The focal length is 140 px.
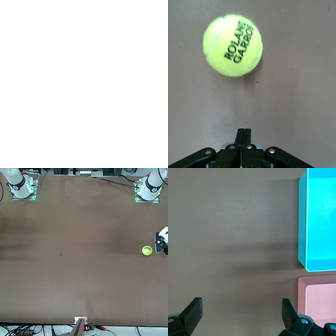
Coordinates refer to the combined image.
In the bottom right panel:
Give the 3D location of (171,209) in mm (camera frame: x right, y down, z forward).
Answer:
(-294, -155, 492)

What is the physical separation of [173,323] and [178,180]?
1.712ft

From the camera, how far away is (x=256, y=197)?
0.487 meters

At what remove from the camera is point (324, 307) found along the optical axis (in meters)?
0.573

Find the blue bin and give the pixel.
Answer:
(302, 221)

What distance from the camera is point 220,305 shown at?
0.566m

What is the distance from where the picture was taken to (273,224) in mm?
506

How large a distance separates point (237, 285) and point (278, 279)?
0.541ft

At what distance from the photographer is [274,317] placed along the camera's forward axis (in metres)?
0.580

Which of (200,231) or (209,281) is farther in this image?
(209,281)

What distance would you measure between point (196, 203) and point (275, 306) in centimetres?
51.0

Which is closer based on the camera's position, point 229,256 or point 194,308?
point 194,308

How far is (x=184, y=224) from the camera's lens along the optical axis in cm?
50.3

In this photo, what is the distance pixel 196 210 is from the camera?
494 millimetres

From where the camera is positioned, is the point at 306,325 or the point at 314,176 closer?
the point at 306,325

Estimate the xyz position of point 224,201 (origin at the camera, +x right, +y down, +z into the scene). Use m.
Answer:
(-0.101, -0.183, 0.489)

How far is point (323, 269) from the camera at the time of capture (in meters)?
0.467

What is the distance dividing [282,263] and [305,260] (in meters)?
0.114
